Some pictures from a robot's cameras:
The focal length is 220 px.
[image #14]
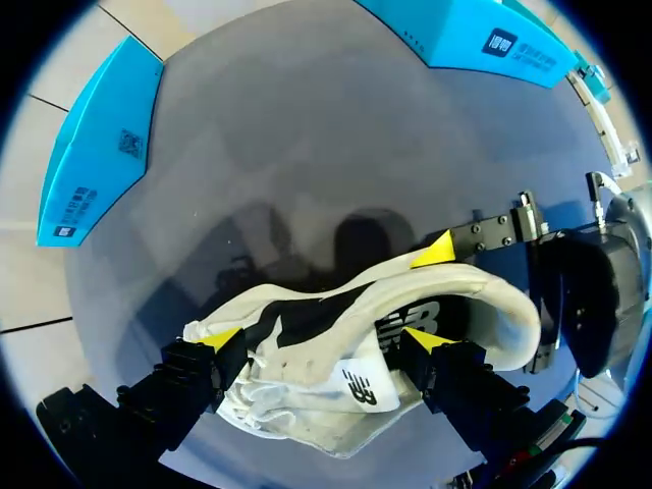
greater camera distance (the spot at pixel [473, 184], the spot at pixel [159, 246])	The spot at pixel [159, 246]
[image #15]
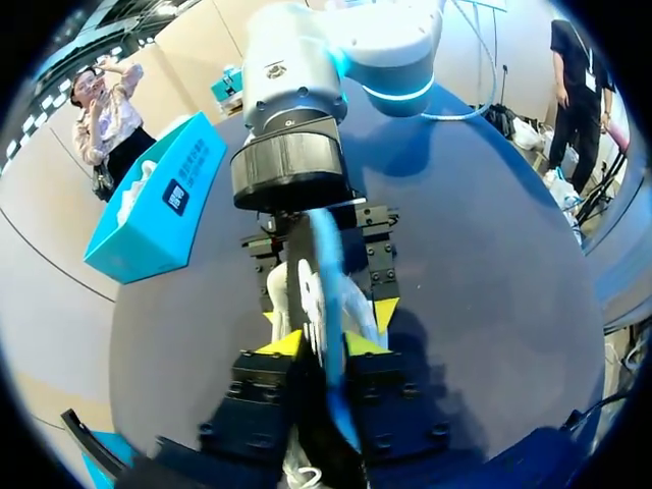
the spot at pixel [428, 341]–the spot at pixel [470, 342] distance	47 mm
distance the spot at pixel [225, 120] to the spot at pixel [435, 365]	929 mm
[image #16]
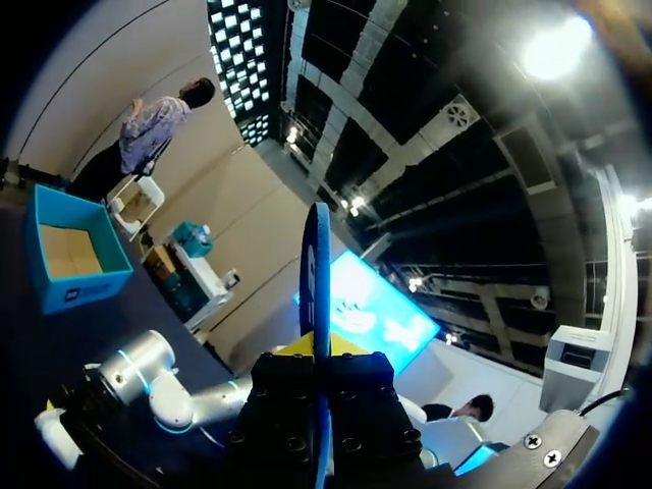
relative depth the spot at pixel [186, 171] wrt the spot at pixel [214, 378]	1397 mm
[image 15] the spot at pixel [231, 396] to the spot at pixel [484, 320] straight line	229 mm
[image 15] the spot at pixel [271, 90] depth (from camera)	128 mm
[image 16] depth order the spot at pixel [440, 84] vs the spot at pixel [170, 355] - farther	The spot at pixel [440, 84]
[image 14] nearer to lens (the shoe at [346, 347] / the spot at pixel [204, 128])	The shoe at [346, 347]
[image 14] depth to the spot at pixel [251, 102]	198 mm
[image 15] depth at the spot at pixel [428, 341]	180 mm
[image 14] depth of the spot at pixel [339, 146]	187 mm
